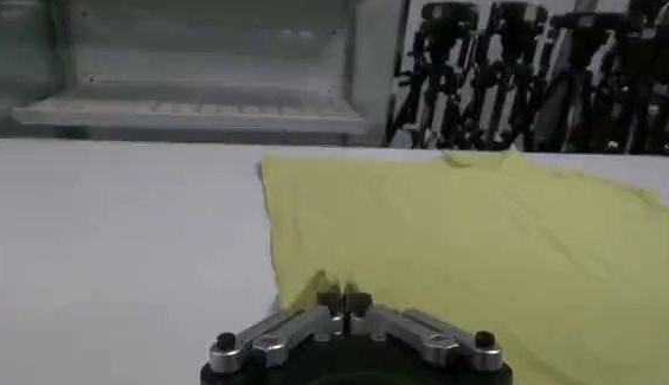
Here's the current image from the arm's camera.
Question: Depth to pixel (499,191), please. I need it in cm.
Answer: Approximately 53.0 cm.

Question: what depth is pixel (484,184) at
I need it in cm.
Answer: Roughly 54.8 cm.

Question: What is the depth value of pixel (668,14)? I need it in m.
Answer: 1.589 m from the camera.

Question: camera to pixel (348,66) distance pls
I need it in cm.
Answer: That's 136.8 cm.

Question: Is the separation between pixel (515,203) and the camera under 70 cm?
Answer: Yes

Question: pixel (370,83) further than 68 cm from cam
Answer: Yes

